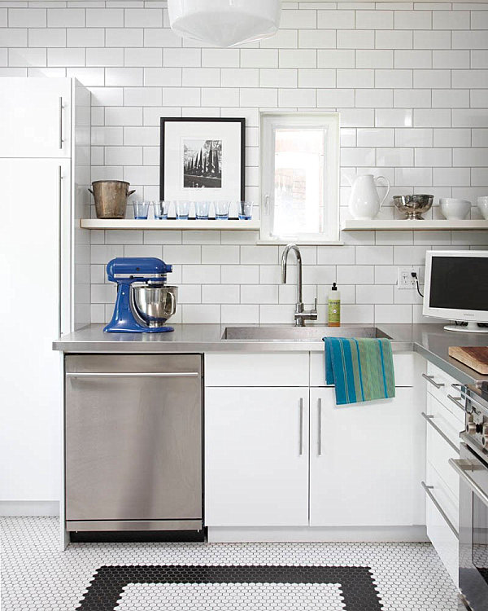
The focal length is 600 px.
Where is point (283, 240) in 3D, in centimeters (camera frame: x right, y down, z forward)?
(21, -35, 325)

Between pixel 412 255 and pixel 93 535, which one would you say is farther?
pixel 412 255

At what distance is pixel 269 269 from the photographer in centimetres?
327

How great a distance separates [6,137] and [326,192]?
1.65 meters

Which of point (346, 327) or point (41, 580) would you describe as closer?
point (41, 580)

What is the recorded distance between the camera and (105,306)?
326 cm

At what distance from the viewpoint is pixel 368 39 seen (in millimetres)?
3213

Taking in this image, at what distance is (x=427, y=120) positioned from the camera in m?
3.22

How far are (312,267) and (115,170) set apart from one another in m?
1.18

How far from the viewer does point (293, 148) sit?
333cm

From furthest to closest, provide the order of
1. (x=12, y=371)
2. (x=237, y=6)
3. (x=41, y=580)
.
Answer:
(x=12, y=371) > (x=41, y=580) > (x=237, y=6)

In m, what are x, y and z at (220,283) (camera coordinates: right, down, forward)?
(-0.13, -0.12, 3.28)

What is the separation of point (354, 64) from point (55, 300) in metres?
1.97

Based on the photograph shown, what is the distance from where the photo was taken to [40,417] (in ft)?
9.52

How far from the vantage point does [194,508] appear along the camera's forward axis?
2.61 meters

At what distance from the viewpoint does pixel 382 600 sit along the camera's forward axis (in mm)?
2221

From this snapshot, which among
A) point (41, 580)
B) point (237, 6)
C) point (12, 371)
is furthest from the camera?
point (12, 371)

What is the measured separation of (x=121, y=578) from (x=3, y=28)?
2.78 meters

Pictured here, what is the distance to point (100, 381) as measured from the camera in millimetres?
2570

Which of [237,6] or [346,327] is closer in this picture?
[237,6]

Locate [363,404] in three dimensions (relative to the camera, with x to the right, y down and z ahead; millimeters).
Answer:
(513, 423, 2588)

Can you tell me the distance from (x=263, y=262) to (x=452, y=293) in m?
0.99

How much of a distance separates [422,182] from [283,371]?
1.39 m
